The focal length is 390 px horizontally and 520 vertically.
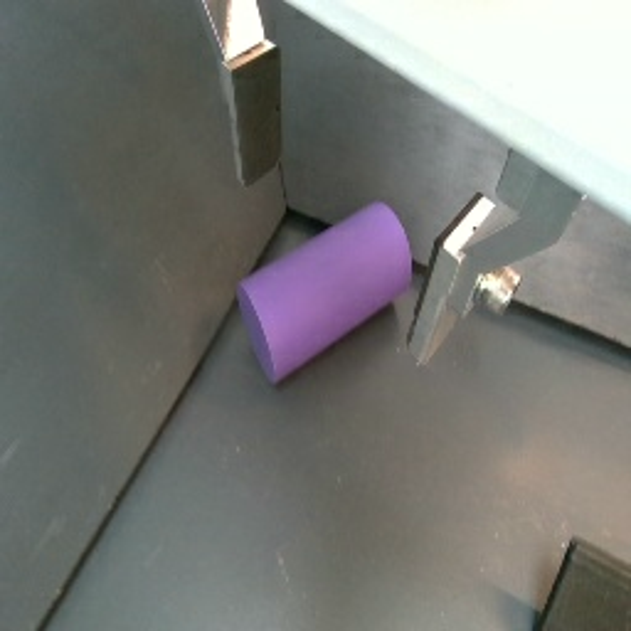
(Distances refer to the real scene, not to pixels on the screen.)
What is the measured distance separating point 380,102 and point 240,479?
214 mm

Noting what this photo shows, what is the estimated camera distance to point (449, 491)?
0.209 metres

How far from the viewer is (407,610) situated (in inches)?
7.21

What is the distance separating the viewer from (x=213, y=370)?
24.6 centimetres

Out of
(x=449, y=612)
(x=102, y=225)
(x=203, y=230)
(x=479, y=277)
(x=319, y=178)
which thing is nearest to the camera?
(x=479, y=277)

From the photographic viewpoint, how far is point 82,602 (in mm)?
187

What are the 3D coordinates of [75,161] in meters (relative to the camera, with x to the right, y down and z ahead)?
(-0.124, -0.063, 0.204)

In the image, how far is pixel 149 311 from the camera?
223 mm

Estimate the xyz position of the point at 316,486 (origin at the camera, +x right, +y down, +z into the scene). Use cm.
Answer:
(0.5, 6.9, 21.1)

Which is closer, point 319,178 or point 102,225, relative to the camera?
point 102,225

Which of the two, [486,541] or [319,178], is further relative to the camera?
[319,178]

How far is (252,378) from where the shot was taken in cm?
24.4

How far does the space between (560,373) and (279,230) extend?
8.18 inches

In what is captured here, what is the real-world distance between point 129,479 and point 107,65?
178mm

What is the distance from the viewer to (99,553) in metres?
0.197

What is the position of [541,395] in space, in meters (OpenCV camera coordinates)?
(0.143, 0.036, 0.235)

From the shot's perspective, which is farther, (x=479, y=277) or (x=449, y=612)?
(x=449, y=612)

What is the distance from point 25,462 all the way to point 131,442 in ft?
0.156

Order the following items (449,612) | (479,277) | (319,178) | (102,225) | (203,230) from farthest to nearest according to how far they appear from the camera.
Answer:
(319,178), (203,230), (102,225), (449,612), (479,277)

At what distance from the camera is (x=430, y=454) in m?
0.219

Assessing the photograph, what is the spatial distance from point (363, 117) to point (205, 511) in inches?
8.81

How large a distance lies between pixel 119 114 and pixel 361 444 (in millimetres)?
201

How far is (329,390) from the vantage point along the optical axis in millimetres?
239
